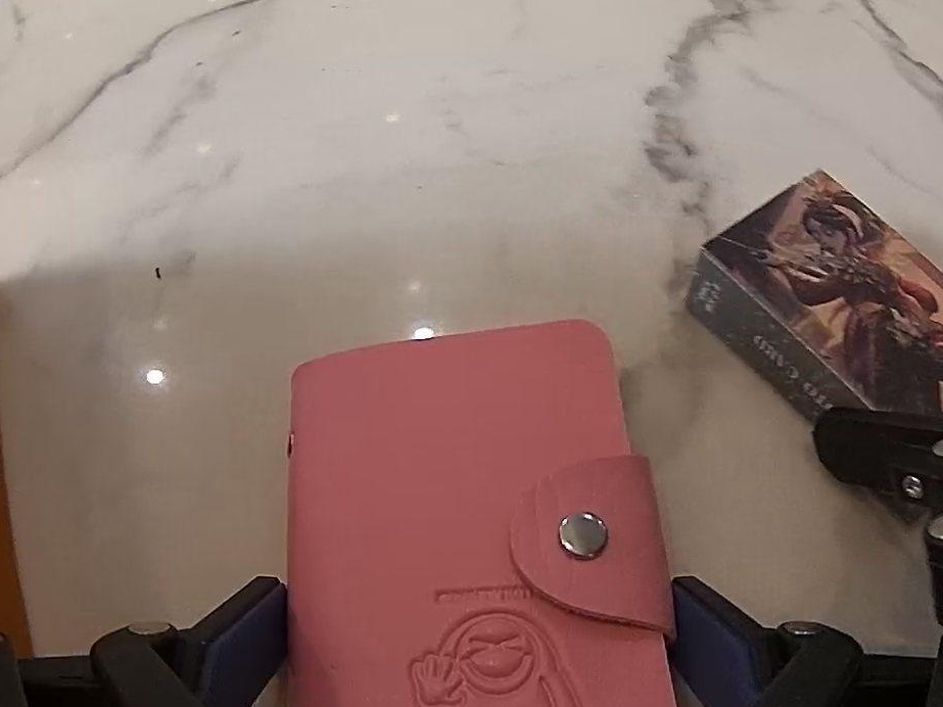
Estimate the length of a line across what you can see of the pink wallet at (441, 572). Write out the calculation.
Real size ≈ 7.0 cm
Opposite edges: (287, 586), (665, 554)
Size in pixels = √((665 − 287)² + (586 − 554)²) = 379 px
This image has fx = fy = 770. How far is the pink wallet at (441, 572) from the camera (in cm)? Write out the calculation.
Depth = focal length × real size ÷ size in pixels = 770 × 7.0 ÷ 379 = 14.2 cm
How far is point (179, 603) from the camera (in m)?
0.160
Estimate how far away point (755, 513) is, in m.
0.172
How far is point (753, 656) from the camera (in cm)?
10.3
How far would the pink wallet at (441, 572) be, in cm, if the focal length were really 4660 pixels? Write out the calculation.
Depth = focal length × real size ÷ size in pixels = 4660 × 7.0 ÷ 379 = 86.1 cm
